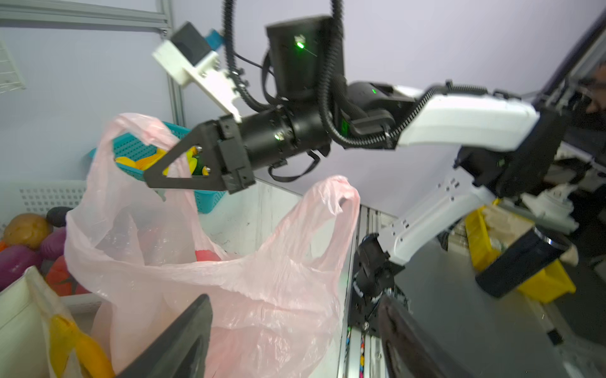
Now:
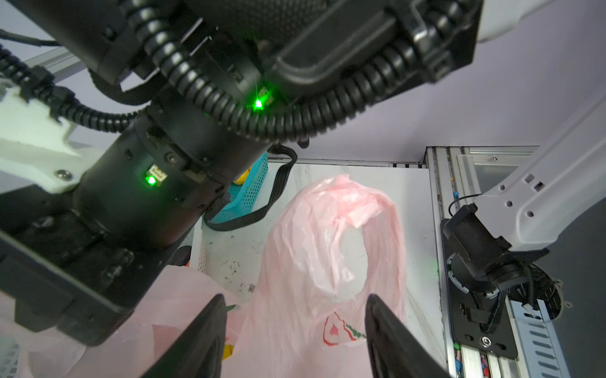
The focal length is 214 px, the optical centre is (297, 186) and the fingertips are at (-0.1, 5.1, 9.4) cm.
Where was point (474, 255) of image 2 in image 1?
[371, 262]
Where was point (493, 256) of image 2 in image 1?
[381, 261]
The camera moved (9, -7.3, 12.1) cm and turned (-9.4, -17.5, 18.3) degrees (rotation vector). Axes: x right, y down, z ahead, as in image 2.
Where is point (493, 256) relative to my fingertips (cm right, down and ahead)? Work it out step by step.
Same point in image 1: (381, 261)
Lens distortion: small
Corrected for the turn = (381, 261) rotated by (9.4, 17.5, -18.3) degrees = (482, 189)
Disparity in y = 189 - 256 = -67 px
Pixels from centre = 189 - 186 = 3 px
Depth = (focal length · move down - pixels from centre · move ahead) / disparity = (214 · (-7.3) - 3 · 12.1) / (-67) = (-1562.2 - 36.3) / (-67) = -1598.5 / (-67) = 23.9 cm
Right of the camera ≈ 22.0 cm
Down from the camera ≈ 7.4 cm
From the fingertips = (right, down, depth) - fingertips = (22.0, 7.4, 23.9) - (-0.1, 5.1, 9.4) = (22.1, 2.3, 14.5) cm
Between the fingers? no
